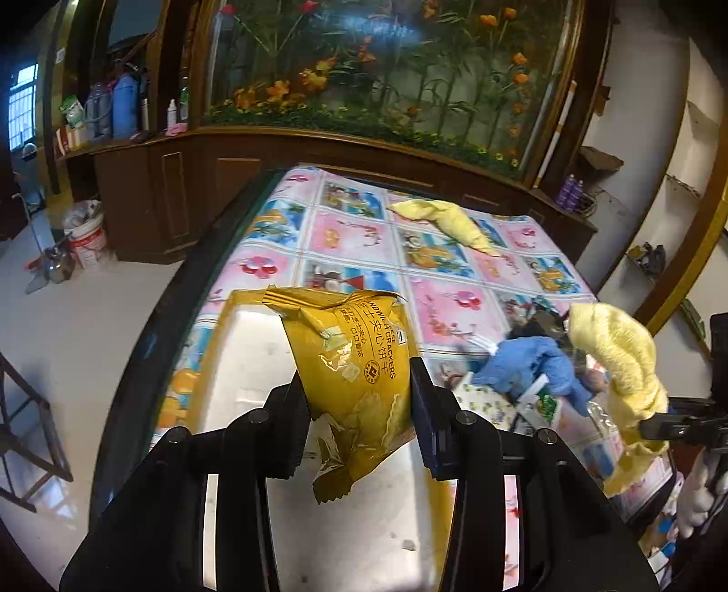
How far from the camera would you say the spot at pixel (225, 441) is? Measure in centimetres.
About 6.1 centimetres from the camera.
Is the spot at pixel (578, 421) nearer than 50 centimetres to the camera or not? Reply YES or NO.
YES.
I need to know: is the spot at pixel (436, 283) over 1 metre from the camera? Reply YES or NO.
NO.
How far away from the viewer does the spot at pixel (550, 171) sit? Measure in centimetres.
The camera is 133.9 centimetres from the spot at pixel (550, 171).
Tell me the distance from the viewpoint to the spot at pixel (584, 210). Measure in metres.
That's 1.337 metres.
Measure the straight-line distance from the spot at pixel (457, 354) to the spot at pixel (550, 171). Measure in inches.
It comes to 67.5 inches.
